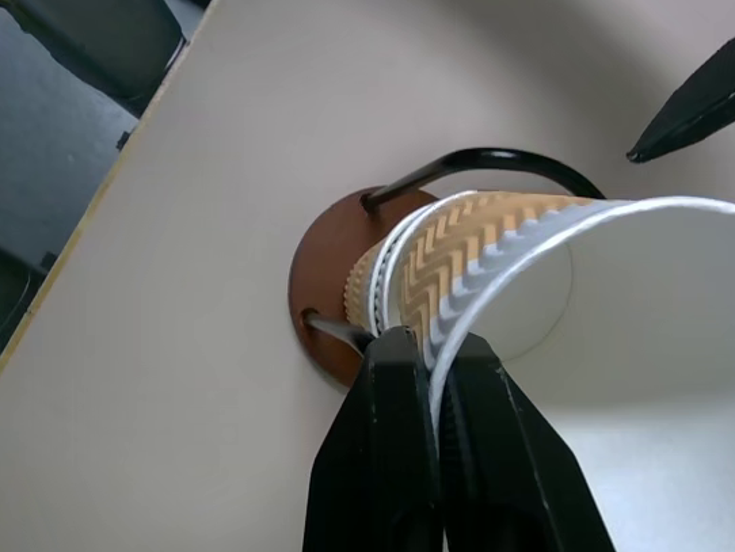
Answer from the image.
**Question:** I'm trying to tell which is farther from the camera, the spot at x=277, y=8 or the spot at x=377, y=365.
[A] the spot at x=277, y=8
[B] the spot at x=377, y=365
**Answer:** A

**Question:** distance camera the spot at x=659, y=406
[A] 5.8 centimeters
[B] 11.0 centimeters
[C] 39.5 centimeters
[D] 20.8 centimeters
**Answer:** B

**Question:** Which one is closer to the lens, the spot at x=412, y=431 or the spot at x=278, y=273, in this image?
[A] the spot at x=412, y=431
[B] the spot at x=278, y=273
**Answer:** A

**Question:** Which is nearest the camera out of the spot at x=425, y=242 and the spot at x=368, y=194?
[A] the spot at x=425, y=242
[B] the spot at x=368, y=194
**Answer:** A

